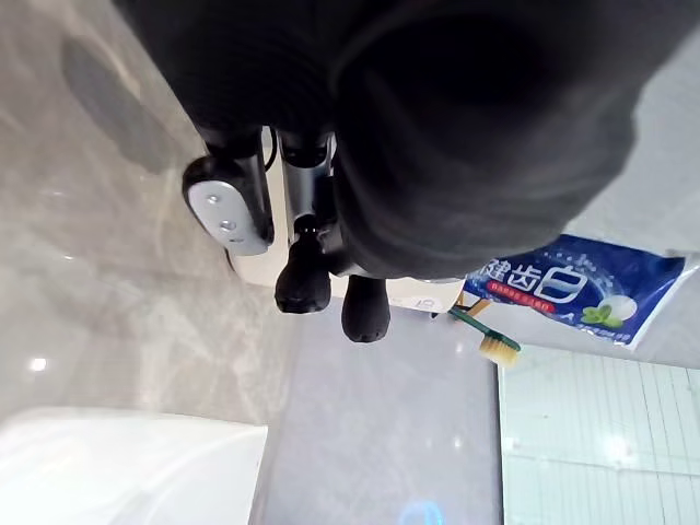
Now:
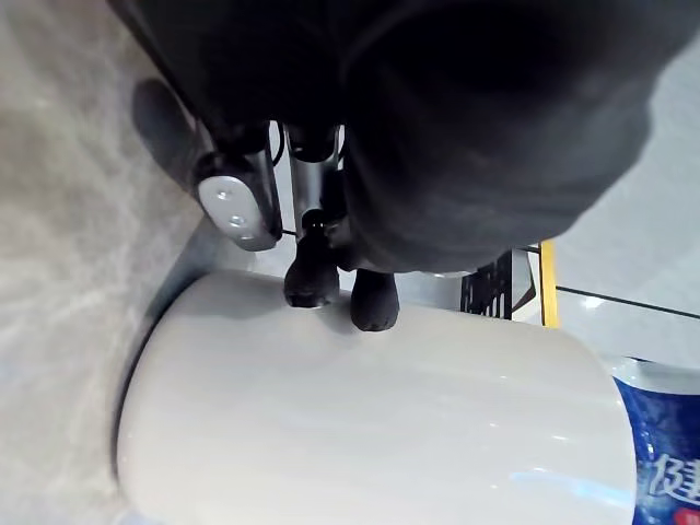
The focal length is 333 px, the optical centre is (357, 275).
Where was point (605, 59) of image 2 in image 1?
on the gripper
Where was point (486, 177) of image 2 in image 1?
on the gripper
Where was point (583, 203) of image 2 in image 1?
on the gripper
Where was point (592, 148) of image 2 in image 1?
on the gripper
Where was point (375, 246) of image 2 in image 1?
on the gripper
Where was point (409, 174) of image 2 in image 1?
on the gripper
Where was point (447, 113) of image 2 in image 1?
on the gripper
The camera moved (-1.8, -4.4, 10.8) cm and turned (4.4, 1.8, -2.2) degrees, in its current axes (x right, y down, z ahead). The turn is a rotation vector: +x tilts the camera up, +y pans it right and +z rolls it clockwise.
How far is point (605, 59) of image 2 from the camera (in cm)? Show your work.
Match in image 1: it moves with the camera, so can't triangulate
Depth by eye ≈ 4.3 cm
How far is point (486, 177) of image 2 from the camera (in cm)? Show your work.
Match in image 1: it moves with the camera, so can't triangulate
Depth by eye ≈ 5.7 cm
